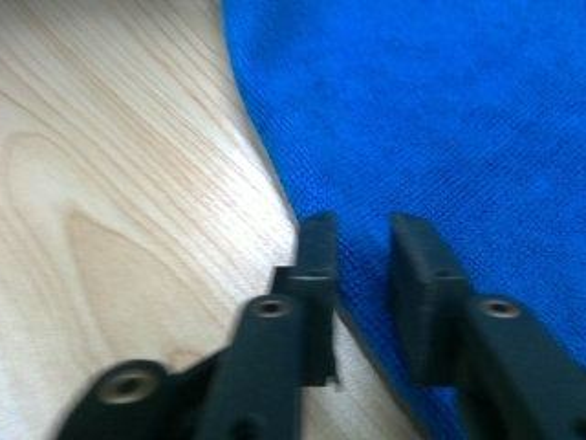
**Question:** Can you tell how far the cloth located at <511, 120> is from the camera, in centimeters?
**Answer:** 13.3cm.

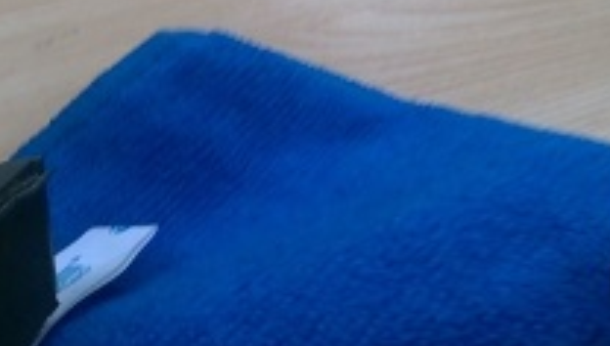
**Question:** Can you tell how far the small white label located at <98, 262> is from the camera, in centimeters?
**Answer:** 13.5cm.

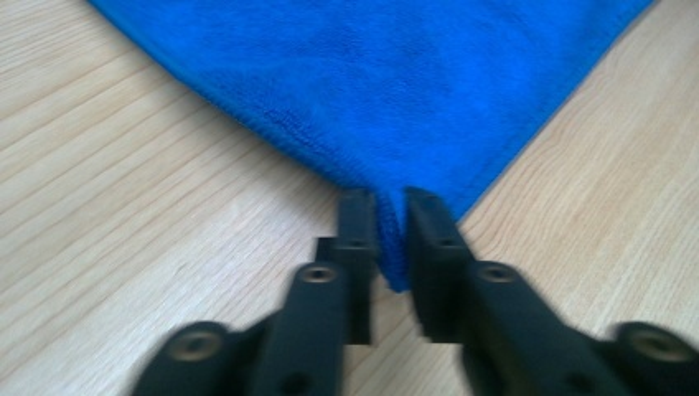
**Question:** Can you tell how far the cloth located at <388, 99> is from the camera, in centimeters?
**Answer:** 13.4cm.

